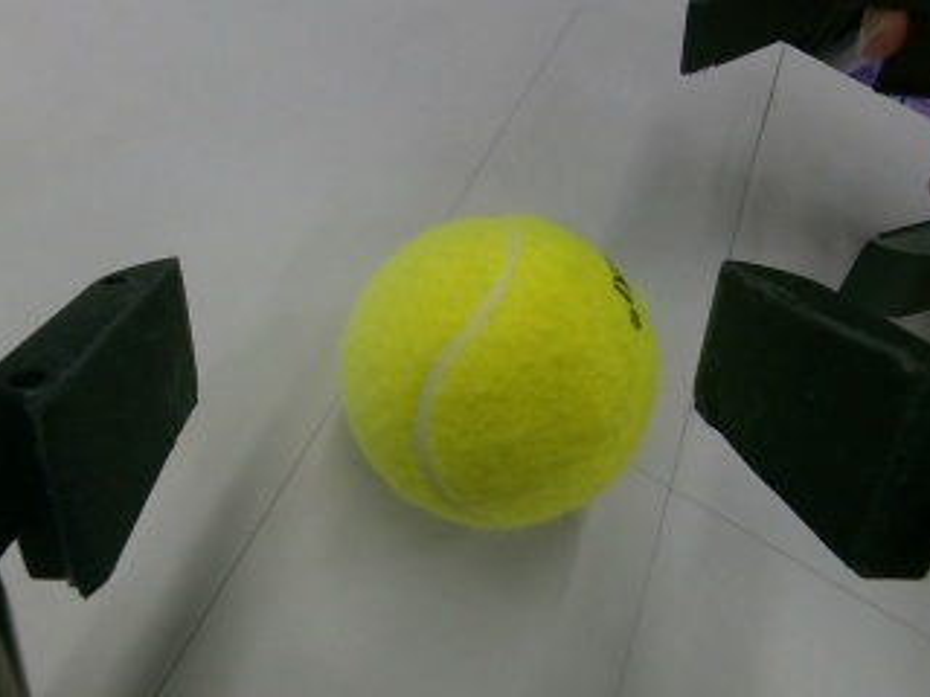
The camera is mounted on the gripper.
gripper aperture needed for the yellow-green tennis ball?
Answer: Something like 0.061 metres.
Work out how far the yellow-green tennis ball is from the camera's viewpoint.
Answer: 0.109 metres from the camera.
